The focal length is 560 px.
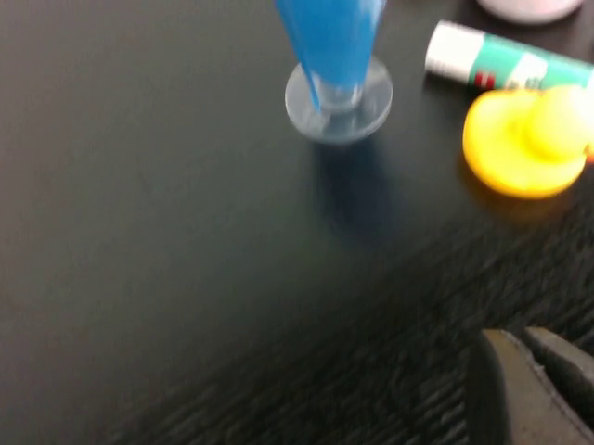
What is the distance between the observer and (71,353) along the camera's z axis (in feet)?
0.782

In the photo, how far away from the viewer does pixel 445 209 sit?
0.804 feet

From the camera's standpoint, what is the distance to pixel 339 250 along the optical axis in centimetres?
24.3

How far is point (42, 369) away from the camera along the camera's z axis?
23.7cm

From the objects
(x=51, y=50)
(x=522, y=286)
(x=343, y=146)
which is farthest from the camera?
(x=51, y=50)

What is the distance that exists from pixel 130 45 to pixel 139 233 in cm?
11.5

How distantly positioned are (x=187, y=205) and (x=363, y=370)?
0.361ft

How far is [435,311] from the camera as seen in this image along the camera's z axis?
0.743 ft

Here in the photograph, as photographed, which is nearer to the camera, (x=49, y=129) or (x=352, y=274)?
(x=352, y=274)

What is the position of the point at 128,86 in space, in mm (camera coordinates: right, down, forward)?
(-89, -74, 297)

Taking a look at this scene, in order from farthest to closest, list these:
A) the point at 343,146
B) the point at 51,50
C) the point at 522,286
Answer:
1. the point at 51,50
2. the point at 343,146
3. the point at 522,286

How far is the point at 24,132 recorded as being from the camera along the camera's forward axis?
293 mm

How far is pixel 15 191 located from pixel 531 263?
9.42 inches

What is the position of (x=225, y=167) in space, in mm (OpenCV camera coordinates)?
(-35, -29, 269)

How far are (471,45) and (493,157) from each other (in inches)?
2.27

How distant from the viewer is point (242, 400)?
22.1 centimetres

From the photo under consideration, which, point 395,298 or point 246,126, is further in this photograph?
point 246,126

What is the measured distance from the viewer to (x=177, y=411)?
0.730 feet

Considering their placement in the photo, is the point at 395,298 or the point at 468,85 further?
the point at 468,85

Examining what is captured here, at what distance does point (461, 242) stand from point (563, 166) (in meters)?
0.049

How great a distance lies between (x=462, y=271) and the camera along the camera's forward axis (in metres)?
0.232

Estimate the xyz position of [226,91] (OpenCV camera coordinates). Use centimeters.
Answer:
(-3.7, -7.0, 28.8)

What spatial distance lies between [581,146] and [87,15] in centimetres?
26.7
